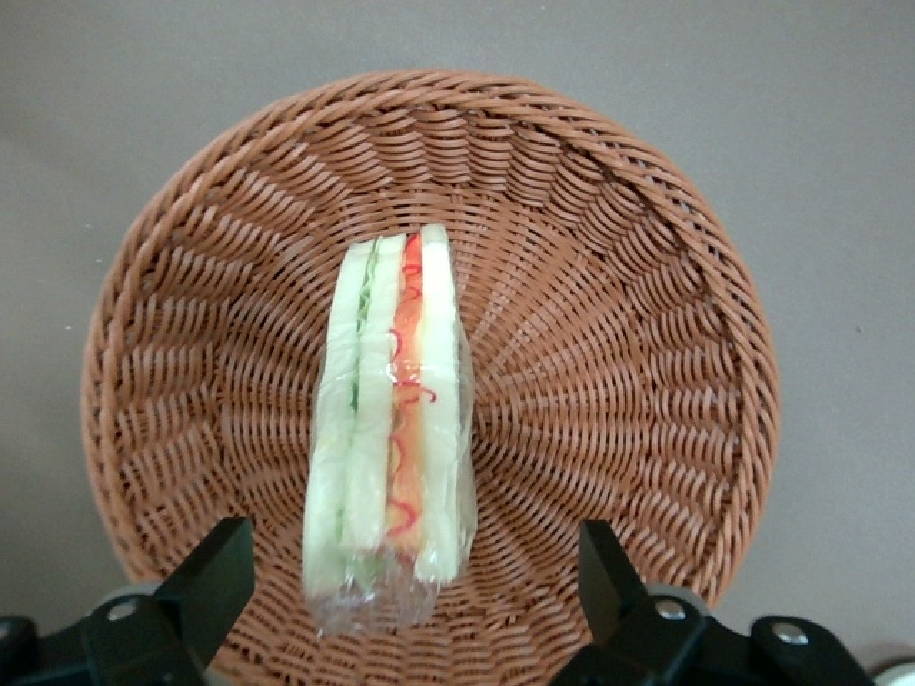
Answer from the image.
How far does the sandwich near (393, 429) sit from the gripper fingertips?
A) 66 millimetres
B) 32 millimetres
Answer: B
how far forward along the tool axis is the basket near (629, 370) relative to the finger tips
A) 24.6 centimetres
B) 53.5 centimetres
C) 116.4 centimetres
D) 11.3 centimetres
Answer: D
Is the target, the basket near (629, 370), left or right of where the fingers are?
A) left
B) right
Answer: B
